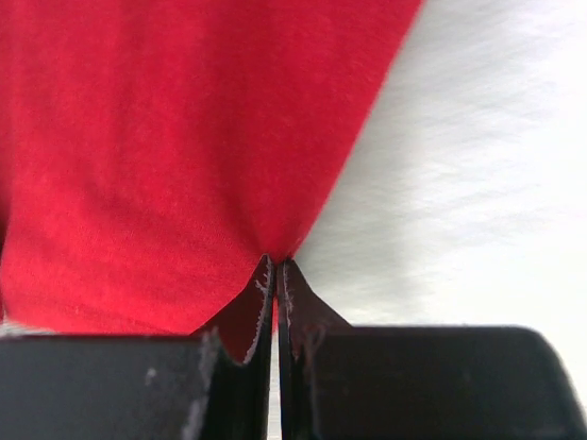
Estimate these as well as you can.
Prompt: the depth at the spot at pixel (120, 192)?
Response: about 14.5 cm

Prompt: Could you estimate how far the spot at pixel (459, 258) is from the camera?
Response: about 13.8 cm

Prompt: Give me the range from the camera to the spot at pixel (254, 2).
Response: about 11.0 cm

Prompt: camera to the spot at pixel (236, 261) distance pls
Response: about 14.6 cm

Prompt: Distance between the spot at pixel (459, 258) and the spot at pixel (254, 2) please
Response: about 10.0 cm

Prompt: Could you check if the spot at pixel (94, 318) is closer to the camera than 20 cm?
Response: yes

